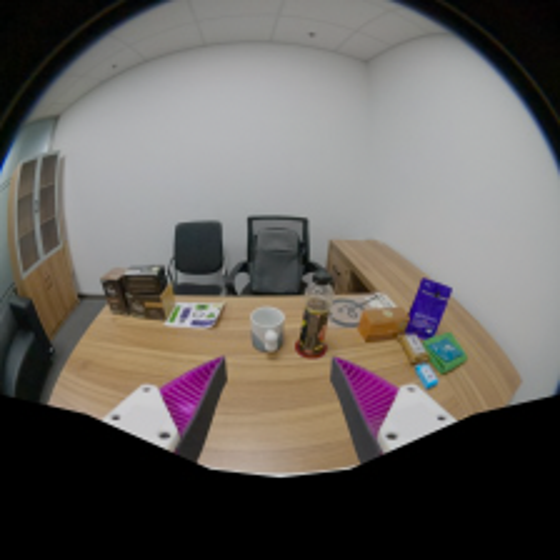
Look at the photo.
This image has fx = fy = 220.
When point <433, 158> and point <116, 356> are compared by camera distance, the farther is point <433, 158>.
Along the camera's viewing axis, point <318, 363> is fifty-four centimetres out.
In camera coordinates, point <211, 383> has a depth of eleven centimetres.
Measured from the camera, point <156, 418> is six centimetres away.
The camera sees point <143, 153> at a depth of one hundred thirty-seven centimetres.
